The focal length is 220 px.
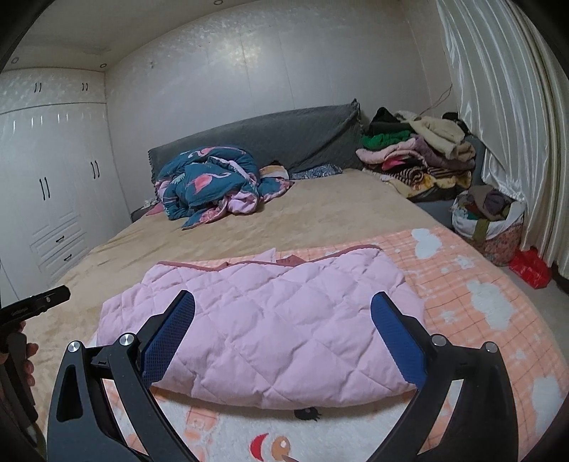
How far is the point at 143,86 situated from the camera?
1.755 metres

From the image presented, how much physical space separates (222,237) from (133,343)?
32.16 inches

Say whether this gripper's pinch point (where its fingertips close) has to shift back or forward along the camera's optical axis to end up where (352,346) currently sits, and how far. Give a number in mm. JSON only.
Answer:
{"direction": "forward", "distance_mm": 96}

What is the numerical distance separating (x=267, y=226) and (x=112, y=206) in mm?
2416

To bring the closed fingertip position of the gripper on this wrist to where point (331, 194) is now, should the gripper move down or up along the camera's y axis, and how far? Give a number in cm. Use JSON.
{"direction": "up", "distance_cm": 24.8}

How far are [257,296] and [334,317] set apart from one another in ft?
0.418

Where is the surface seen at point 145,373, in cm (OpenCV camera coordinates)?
(-5.1, 5.2, 5.7)

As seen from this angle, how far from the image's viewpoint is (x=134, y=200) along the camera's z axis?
230.4 cm

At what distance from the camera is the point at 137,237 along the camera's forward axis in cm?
112.1

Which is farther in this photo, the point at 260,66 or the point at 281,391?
the point at 260,66

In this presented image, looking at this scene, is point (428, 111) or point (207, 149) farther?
point (428, 111)

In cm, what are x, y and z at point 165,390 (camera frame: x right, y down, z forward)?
(-19.5, 25.7, 25.4)

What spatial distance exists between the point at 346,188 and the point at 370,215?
47.6 centimetres

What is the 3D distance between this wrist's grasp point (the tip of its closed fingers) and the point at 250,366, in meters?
0.162

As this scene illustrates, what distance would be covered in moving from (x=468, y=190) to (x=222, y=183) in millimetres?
1636

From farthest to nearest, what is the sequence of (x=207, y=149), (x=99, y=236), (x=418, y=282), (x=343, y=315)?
1. (x=99, y=236)
2. (x=207, y=149)
3. (x=418, y=282)
4. (x=343, y=315)

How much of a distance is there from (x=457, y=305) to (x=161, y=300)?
22.57 inches

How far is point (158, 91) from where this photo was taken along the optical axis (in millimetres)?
1796

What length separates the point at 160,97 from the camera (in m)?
1.829

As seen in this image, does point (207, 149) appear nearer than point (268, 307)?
No

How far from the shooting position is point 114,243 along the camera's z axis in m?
1.123

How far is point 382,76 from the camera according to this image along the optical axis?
161.7cm

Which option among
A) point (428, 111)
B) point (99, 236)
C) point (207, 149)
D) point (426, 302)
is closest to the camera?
point (426, 302)

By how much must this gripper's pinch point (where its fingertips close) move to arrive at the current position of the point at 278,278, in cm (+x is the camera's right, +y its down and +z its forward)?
(-1.0, 4.1, 24.8)

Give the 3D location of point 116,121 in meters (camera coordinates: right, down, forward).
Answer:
(-2.126, -1.444, 1.901)

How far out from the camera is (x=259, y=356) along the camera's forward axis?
0.779 ft

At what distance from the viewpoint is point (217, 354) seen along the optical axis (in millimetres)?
243
